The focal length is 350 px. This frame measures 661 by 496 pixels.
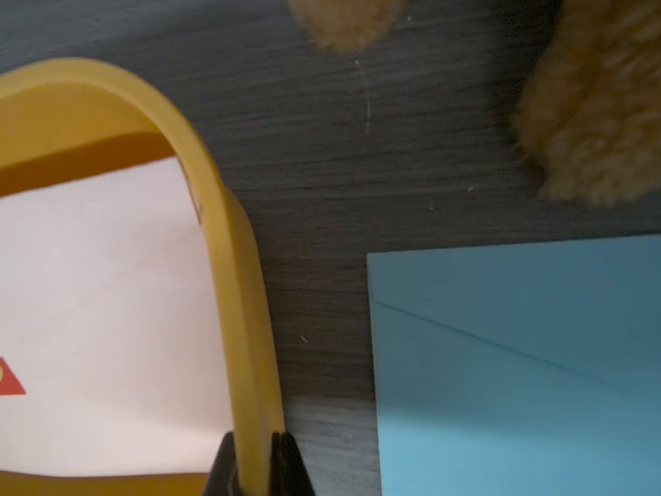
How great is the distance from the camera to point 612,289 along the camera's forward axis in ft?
0.422

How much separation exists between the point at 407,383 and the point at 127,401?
10.0 cm

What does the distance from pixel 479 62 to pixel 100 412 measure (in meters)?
0.182

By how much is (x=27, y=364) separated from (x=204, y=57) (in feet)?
0.452

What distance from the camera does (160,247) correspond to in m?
0.095

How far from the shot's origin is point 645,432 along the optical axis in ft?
0.407

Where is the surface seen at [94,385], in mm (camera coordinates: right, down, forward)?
(-83, 45, 110)

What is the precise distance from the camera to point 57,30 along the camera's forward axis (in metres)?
0.166

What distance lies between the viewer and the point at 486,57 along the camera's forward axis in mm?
139

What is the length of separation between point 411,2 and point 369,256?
94mm

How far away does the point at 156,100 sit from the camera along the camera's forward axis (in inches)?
2.90

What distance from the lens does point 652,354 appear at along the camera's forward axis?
4.96 inches

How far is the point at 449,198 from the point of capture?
0.137 m

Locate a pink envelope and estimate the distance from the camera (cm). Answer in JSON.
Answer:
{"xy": [88, 324], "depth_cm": 10.2}

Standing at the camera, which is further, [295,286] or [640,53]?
[295,286]

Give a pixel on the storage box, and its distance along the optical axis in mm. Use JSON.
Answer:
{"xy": [131, 93], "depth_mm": 74}

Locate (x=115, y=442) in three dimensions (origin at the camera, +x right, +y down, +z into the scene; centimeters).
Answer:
(-8.0, 6.8, 11.8)

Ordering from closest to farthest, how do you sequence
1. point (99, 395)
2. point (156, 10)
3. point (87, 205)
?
point (87, 205) → point (99, 395) → point (156, 10)

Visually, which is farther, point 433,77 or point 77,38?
point 77,38
